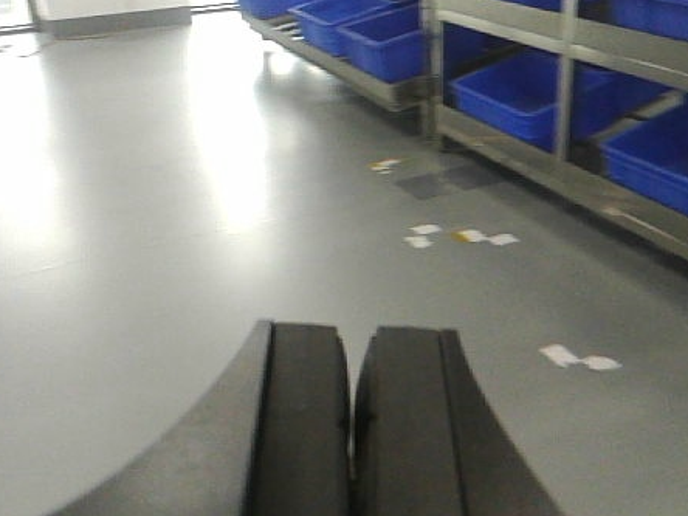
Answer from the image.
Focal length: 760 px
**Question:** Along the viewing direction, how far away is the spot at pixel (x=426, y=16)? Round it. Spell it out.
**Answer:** Nine feet

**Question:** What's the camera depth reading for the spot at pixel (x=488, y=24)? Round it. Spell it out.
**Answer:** Eight feet

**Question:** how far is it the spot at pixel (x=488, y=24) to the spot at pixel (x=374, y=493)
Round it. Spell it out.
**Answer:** Eight feet

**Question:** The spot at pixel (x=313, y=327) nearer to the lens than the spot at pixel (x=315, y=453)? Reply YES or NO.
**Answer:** NO

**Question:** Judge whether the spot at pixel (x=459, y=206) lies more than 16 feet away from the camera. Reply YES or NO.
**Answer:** NO

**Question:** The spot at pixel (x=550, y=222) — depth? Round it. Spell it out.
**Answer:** Seven feet

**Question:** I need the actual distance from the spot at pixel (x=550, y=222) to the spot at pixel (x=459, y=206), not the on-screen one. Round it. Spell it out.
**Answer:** One foot

